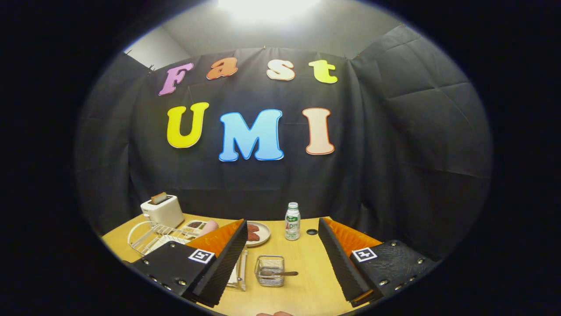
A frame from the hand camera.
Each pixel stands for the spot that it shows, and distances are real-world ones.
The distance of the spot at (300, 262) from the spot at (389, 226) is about 54.3 cm.
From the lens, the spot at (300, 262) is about 37.5 cm away.
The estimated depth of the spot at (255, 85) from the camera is 70.3 cm.
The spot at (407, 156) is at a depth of 50.1 cm.
